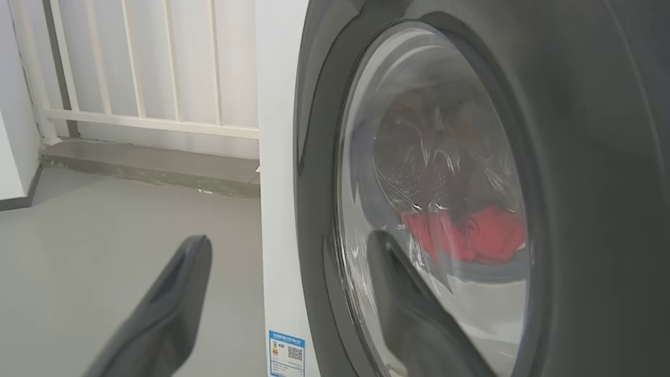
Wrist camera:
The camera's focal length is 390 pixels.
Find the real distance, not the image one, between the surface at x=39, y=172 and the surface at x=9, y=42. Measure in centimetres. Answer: 54 cm
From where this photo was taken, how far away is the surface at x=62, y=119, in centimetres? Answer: 168 cm
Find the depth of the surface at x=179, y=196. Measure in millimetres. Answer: 1454 mm
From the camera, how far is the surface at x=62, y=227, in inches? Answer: 48 in
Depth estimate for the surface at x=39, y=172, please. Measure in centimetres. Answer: 160 cm
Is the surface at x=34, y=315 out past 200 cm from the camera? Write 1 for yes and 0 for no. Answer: 0
